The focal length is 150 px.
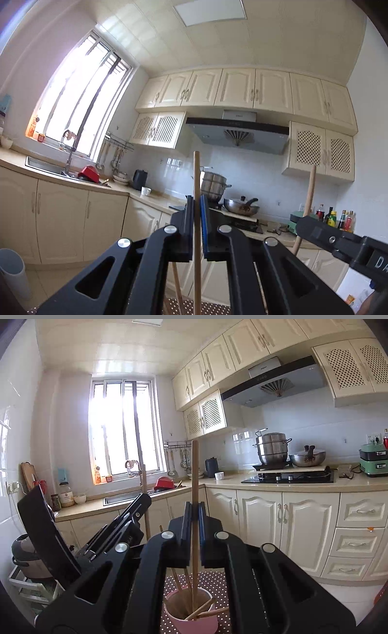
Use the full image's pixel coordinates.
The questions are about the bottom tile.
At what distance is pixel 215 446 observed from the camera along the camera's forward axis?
7.034 feet

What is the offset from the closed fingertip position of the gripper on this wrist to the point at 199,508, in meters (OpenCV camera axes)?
(0.002, -0.005, -0.017)

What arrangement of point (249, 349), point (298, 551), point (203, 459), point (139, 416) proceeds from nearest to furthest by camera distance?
point (298, 551), point (249, 349), point (139, 416), point (203, 459)

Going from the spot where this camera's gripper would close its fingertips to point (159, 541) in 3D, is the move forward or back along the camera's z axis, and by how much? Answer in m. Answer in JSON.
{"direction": "back", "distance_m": 0.057}

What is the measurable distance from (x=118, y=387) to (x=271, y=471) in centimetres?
209.1

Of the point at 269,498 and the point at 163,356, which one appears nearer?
the point at 269,498

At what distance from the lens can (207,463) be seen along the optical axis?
185.4cm

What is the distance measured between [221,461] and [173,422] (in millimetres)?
863

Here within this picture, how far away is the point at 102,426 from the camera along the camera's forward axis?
59.95 inches

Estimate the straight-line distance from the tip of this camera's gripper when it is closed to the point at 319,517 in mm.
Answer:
944

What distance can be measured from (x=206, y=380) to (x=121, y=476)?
147.0cm

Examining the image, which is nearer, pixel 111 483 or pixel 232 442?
pixel 111 483

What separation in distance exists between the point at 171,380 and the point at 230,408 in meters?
1.11

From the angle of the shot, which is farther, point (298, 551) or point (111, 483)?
point (111, 483)

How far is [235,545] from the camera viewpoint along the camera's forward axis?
0.227 ft

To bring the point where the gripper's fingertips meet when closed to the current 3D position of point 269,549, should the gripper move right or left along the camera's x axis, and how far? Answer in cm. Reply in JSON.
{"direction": "right", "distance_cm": 3.8}

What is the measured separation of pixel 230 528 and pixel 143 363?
218.4 centimetres

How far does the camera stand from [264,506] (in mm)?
982

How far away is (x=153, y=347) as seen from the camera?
1229 millimetres

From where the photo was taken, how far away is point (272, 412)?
4.393 ft

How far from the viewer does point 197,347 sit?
1363 millimetres

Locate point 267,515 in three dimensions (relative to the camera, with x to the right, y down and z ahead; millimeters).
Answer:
(530, 354, 970)

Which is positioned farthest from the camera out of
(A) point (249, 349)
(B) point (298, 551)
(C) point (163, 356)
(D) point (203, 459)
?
(D) point (203, 459)

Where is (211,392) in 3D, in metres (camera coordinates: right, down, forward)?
(0.191, -0.864, 1.551)

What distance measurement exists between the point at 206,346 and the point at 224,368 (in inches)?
18.88

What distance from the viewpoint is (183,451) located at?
2069 millimetres

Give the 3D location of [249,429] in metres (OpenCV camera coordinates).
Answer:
(0.636, -0.454, 1.626)
